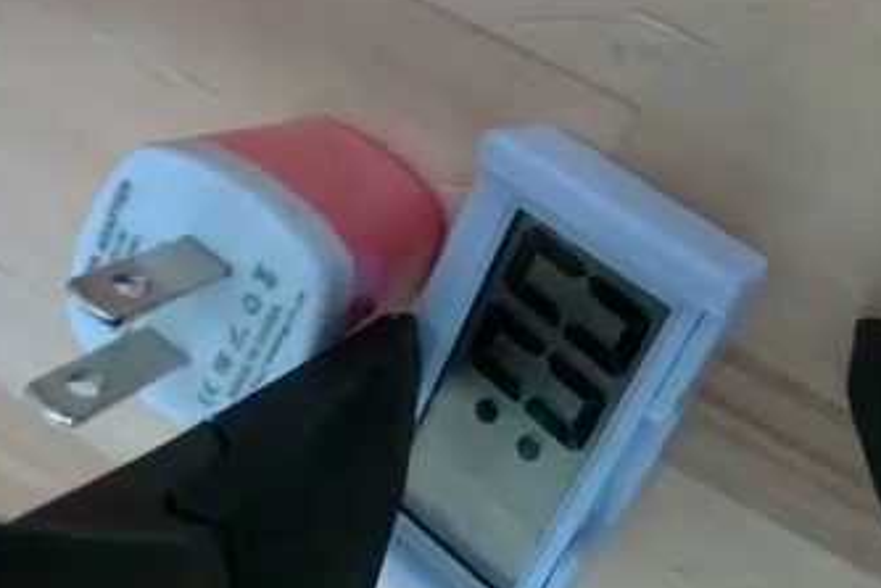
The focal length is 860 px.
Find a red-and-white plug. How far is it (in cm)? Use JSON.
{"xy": [267, 228], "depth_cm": 8.7}
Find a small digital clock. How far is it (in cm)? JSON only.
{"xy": [594, 283], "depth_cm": 9.9}
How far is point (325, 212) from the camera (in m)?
0.092
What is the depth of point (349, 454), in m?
0.081
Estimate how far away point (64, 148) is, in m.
0.125
